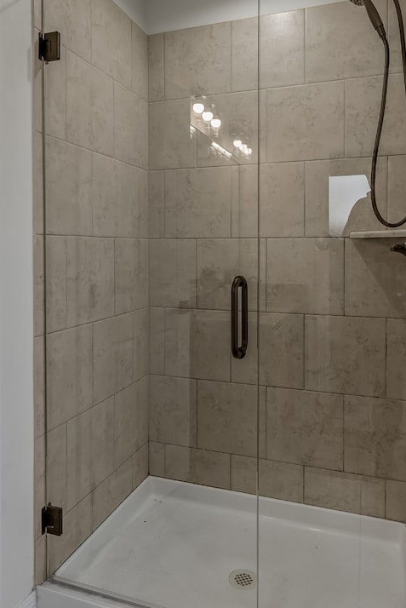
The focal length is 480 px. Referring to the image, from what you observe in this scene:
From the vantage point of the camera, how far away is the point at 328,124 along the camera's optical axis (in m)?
1.61

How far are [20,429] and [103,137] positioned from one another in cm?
106

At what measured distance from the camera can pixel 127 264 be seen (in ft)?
5.84

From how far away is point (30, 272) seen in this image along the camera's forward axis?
5.21 ft

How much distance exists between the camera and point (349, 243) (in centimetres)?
165

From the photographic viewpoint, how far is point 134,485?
184 centimetres

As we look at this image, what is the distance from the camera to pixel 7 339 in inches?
58.8

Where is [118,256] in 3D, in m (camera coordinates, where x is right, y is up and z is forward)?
(-0.31, 0.18, 1.78)

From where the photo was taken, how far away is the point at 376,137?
1553 mm

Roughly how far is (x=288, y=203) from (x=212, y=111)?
42 cm

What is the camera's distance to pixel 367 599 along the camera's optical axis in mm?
1594

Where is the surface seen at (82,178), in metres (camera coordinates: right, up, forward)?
(-0.44, 0.46, 1.72)

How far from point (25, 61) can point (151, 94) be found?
0.43 m

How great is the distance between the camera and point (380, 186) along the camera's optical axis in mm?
1571

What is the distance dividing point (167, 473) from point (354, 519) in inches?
26.8

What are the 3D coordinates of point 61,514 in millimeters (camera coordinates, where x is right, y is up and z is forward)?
(-500, -740, 1737)

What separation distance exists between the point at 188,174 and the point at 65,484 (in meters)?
1.19

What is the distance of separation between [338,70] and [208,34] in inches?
18.3
